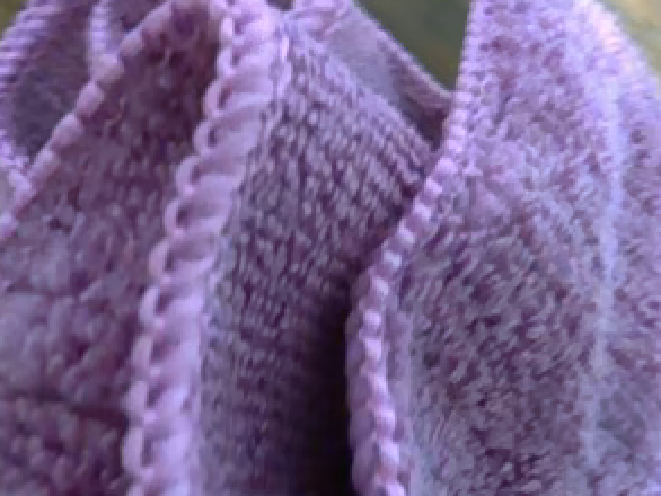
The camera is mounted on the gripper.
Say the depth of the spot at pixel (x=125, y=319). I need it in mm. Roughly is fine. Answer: about 64 mm
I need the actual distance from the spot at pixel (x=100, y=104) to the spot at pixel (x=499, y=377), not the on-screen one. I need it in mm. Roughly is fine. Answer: about 52 mm
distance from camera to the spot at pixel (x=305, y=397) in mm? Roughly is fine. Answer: about 69 mm
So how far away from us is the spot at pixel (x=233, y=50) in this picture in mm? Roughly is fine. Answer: about 62 mm
